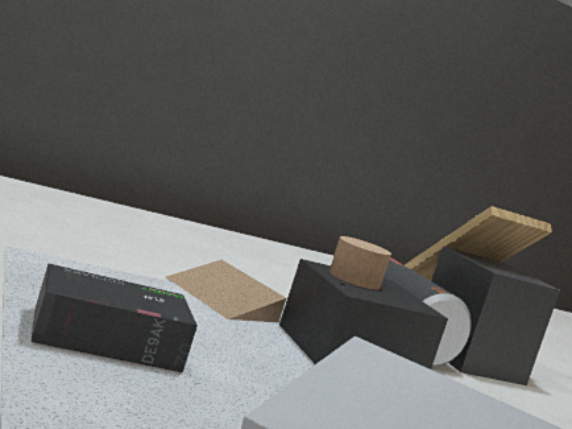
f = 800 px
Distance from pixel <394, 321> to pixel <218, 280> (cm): 17.7
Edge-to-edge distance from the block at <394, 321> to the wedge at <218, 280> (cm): 0.5
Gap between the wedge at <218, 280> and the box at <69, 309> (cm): 9.3
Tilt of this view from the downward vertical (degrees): 83
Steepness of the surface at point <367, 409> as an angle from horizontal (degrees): 10
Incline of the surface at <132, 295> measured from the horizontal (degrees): 0
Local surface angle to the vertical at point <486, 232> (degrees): 50
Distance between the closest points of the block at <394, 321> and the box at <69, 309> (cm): 11.4
